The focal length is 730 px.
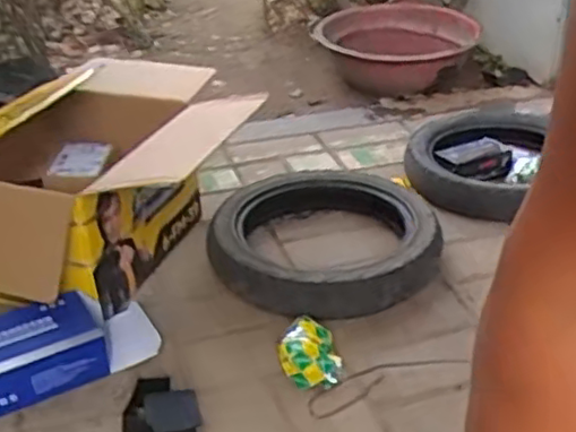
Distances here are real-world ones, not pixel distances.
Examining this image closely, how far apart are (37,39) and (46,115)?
97.8 cm

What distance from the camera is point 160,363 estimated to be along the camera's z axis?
93.4cm

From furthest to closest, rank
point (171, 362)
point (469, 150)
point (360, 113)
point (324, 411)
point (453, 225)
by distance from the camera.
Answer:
point (360, 113) > point (469, 150) > point (453, 225) > point (171, 362) > point (324, 411)

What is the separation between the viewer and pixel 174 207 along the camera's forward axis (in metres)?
1.125

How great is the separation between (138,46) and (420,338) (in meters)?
1.411

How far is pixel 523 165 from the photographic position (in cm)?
128.4

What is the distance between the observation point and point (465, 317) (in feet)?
3.250

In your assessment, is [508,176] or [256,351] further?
[508,176]

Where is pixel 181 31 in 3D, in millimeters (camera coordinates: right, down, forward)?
(-326, -568, 2231)

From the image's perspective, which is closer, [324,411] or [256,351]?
[324,411]

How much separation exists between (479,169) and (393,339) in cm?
46.9

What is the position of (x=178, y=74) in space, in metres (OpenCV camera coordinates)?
(-0.186, -0.240, 1.230)

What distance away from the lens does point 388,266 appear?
99.1 cm

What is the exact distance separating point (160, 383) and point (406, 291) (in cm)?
37.4

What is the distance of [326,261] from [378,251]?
0.279 feet

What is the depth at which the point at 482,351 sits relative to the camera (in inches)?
13.21

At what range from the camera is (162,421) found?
0.791 m

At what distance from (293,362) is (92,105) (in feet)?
1.823

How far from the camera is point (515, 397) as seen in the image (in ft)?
1.050

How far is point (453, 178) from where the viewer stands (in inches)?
48.36

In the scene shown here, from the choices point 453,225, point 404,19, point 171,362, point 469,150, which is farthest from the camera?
point 404,19

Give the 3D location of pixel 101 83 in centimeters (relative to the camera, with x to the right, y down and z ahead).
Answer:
(-29.4, -20.9, 114.6)
